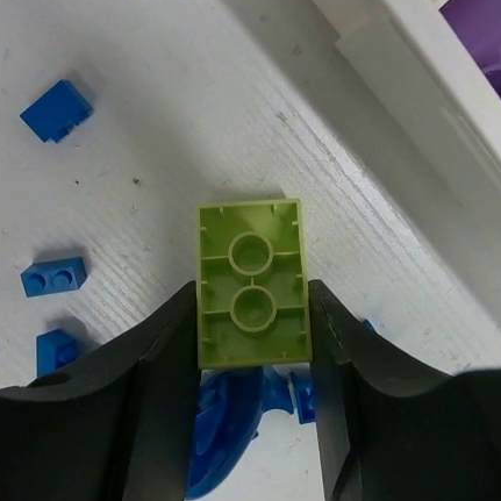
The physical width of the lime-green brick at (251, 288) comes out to 3.2 centimetres.
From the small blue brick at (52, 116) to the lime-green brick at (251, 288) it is 7.3 centimetres.
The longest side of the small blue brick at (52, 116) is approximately 1.7 centimetres.
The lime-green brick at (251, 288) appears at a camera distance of 13.0 centimetres.
